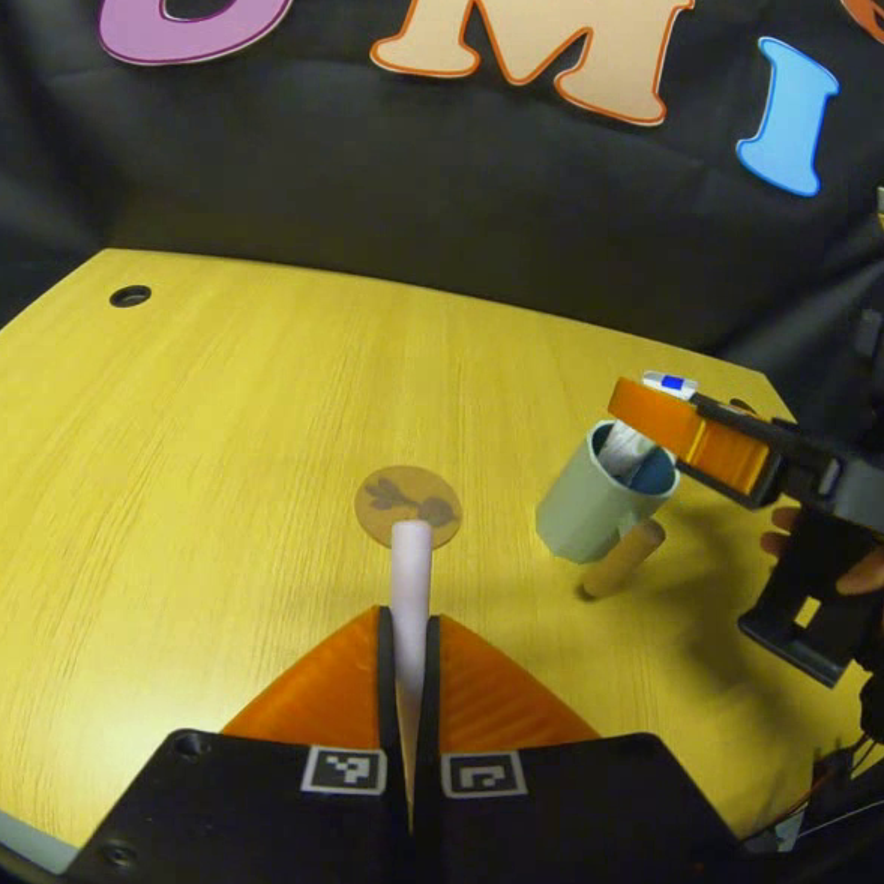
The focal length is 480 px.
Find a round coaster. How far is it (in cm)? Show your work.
Pixel: (407, 505)
Edge pixels: (353, 504), (459, 507)
Span in the image = √((459 - 353)² + (507 - 504)²) = 106 px
True span ≈ 8.7 cm
Distance = focal length × true span / span in the image = 480 × 8.7 / 106 = 39.4 cm
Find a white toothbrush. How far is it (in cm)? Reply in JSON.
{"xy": [411, 571], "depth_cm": 13.7}
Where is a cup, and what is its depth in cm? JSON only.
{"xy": [592, 509], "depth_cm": 33.0}
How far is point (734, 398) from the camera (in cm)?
63.8
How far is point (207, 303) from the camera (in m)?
0.533
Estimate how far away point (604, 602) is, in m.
0.340
